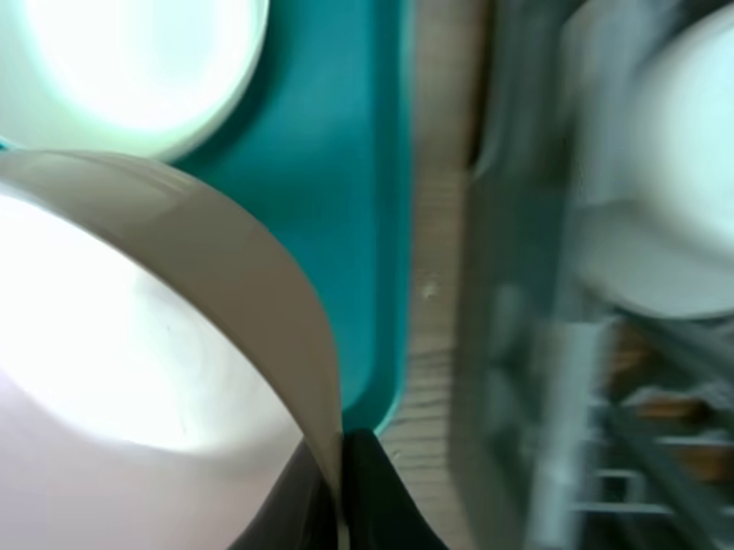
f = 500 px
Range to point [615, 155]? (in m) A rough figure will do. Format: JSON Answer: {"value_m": 0.11}
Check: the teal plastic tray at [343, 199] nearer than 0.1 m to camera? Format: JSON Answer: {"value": false}
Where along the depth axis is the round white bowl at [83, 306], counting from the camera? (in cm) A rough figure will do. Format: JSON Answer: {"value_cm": 12}
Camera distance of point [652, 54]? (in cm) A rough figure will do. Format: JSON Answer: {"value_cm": 11}
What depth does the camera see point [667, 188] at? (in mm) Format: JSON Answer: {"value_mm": 107}
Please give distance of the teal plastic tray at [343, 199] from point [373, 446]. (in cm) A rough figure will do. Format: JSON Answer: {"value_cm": 14}
